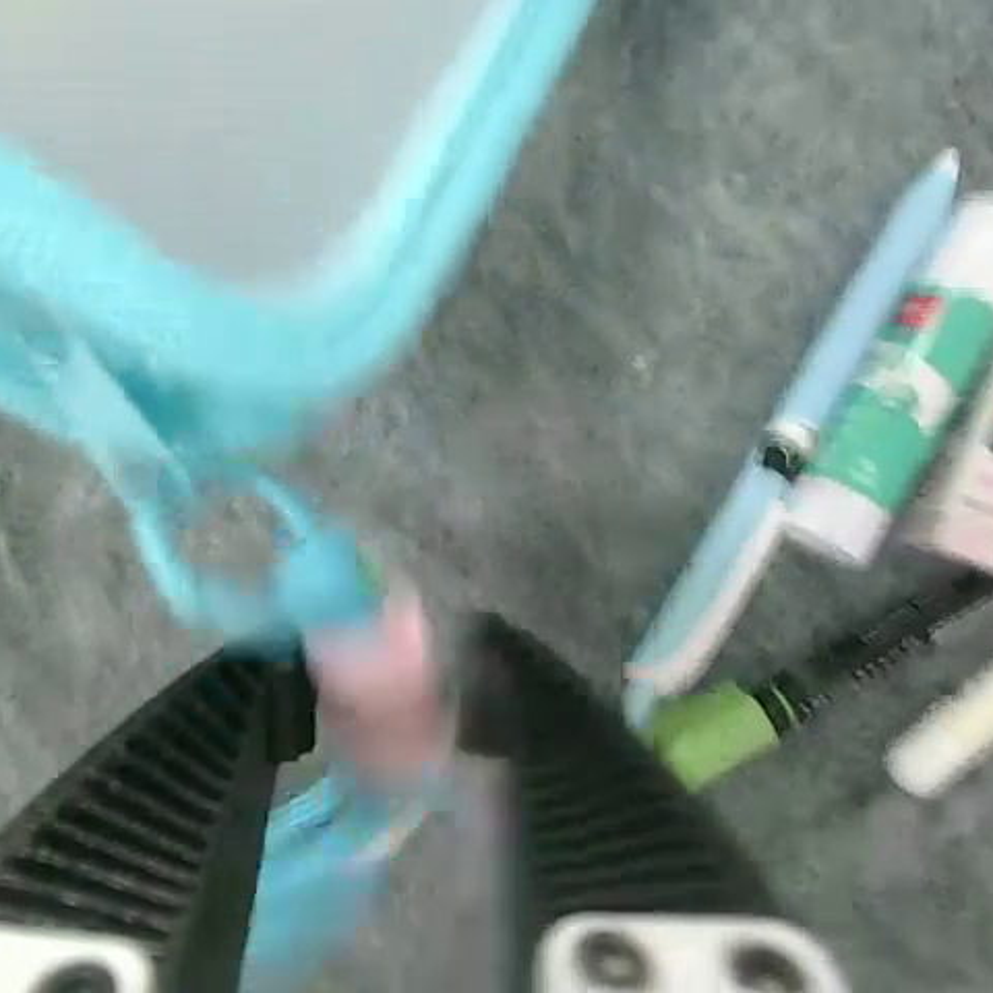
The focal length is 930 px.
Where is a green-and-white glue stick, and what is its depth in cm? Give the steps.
Pixel: (934, 352)
Opposite edges: (873, 350), (961, 400)
Size in the image = sqrt((961 - 873)^2 + (400 - 350)^2) = 101 px
Actual size ≈ 2.2 cm
Distance from the camera = focal length * actual size / size in the image = 930 * 2.2 / 101 = 20.3 cm
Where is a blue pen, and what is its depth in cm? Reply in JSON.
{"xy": [723, 574], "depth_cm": 20.0}
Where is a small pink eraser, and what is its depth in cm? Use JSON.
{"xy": [975, 505], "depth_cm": 19.9}
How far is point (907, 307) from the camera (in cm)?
19.8
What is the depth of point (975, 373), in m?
0.205
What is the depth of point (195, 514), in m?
0.195
